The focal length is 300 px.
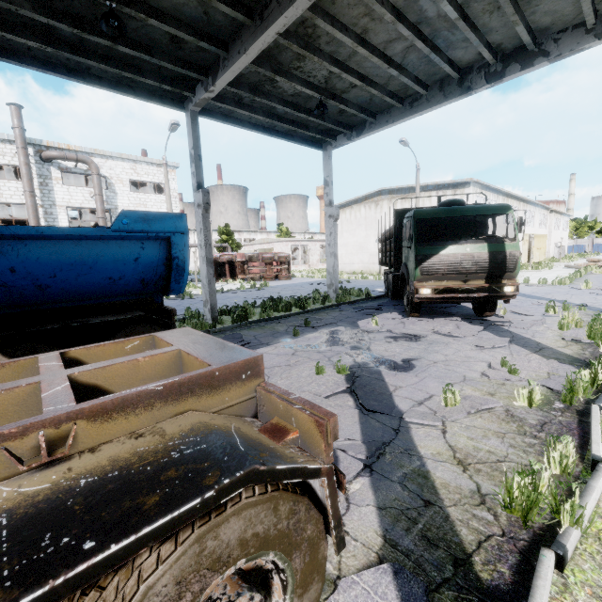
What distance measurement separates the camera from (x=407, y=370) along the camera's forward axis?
605 centimetres

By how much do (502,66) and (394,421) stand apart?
11591 millimetres

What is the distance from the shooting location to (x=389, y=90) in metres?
11.2

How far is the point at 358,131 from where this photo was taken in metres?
13.6

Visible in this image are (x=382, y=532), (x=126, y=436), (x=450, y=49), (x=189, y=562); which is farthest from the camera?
(x=450, y=49)

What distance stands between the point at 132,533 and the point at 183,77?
1198cm

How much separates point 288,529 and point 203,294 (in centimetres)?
1079

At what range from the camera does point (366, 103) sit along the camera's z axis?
12.0 m

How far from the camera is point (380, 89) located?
1086 centimetres

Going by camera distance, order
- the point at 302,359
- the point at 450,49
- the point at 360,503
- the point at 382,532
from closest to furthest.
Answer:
the point at 382,532, the point at 360,503, the point at 302,359, the point at 450,49

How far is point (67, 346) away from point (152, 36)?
8.11 metres

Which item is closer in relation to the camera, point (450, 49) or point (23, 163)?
point (450, 49)

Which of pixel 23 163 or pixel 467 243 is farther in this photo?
pixel 23 163

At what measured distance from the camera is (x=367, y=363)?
6516mm

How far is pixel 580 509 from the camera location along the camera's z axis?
2.30 metres

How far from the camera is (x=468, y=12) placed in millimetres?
7824

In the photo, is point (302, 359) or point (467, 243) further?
point (467, 243)

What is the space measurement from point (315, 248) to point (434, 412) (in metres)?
46.7

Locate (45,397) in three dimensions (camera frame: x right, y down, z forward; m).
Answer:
(-1.35, 0.51, 1.60)

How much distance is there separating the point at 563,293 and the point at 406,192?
17968 mm

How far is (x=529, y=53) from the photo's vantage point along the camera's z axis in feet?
29.3

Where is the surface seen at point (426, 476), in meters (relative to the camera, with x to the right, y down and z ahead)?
(1.32, 1.85, 3.17)

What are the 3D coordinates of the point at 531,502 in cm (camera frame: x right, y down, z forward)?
(190, 166, 247)
